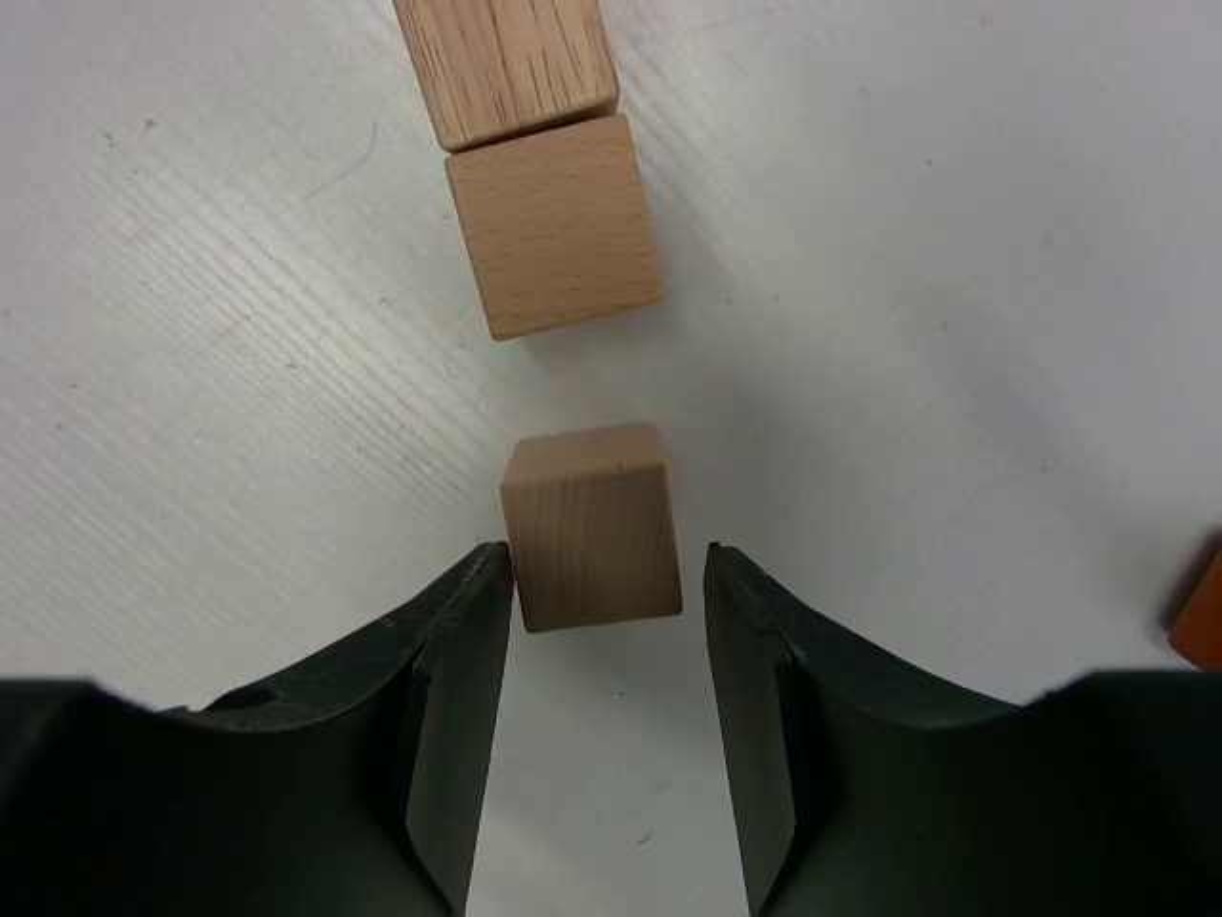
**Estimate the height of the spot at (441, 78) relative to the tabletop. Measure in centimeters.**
~2.9 centimeters.

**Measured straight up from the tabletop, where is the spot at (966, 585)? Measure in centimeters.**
~0.0 centimeters.

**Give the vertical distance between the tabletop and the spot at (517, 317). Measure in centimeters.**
~2.9 centimeters.

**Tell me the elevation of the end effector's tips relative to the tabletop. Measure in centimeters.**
~1.7 centimeters.

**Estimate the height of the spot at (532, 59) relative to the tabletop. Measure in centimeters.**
~2.9 centimeters.

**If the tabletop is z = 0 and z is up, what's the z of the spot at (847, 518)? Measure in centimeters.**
~0.0 centimeters.

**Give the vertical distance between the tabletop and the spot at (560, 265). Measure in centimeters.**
~2.9 centimeters.

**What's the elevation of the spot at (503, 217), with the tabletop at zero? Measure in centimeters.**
~2.9 centimeters.

